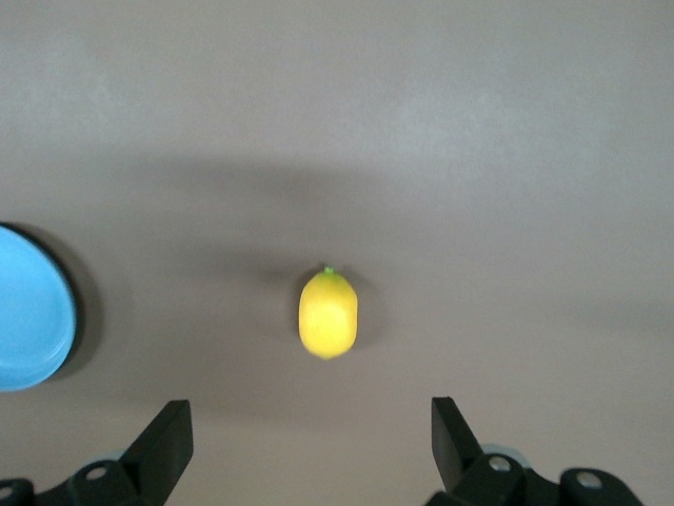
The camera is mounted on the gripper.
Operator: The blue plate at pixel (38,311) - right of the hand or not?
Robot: no
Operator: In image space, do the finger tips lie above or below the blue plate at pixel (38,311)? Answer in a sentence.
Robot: The finger tips appear below the blue plate at pixel (38,311) in the camera image.
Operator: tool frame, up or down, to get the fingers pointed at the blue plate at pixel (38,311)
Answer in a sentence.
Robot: Move the gripper down.
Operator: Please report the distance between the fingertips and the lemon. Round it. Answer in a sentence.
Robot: The lemon sits 23 cm from the gripper's fingertips.
